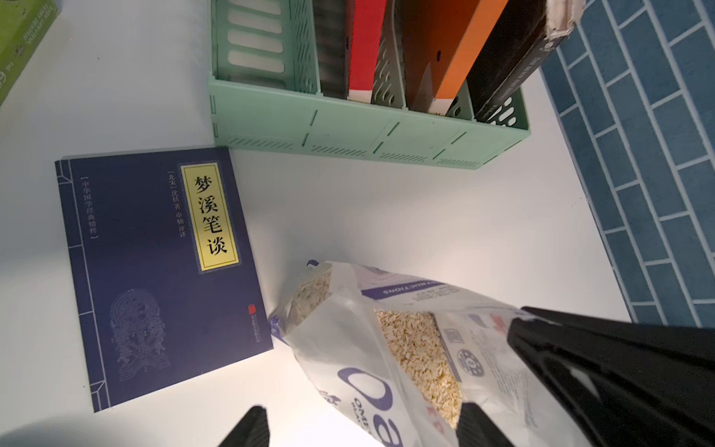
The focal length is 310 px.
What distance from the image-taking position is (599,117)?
508mm

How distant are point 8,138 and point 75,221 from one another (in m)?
0.08

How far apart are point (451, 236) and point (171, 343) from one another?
0.31 m

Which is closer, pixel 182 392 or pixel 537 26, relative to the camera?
pixel 537 26

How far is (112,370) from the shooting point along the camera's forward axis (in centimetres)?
23.0

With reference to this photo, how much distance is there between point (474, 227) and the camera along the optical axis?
0.40 metres

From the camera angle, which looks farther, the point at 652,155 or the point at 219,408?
the point at 652,155

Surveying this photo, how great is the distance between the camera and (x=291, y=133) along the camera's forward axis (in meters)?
0.29

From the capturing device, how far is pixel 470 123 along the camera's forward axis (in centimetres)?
29.6

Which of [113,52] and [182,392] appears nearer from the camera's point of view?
[182,392]

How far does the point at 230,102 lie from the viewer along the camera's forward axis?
24.3cm

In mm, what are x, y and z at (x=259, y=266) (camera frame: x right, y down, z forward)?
(-93, 39, 291)

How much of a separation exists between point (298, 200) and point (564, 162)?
458 millimetres

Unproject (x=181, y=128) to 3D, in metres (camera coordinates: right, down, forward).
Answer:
(-0.165, -0.082, 0.295)

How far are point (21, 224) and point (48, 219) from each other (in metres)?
0.02

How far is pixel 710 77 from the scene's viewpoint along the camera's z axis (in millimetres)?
395

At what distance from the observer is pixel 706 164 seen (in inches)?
16.20

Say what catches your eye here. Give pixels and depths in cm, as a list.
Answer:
- dark blue book (157, 273): 25.5 cm
